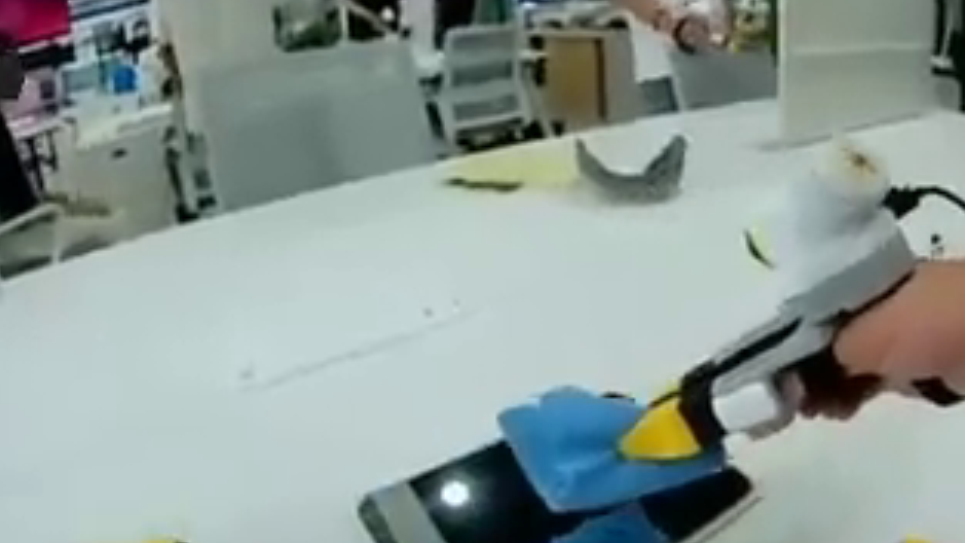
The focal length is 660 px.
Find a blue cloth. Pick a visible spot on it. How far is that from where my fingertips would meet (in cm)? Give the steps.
Where the fingertips would meet: pixel (514, 519), depth ≈ 12.4 cm
Blue cloth: pixel (565, 436), depth ≈ 35.3 cm
Forward = object depth - fingertip depth = 35.3 - 12.4 = 22.9 cm
Right of the fingertips ≈ 2.4 cm
Down from the fingertips ≈ 4.3 cm
Straight-line distance = √(forward² + right² + down²) = √(22.9² + 2.4² + 4.3²) = 23.4 cm
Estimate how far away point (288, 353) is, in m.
0.625
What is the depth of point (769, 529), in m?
0.374
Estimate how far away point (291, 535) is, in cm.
39.6
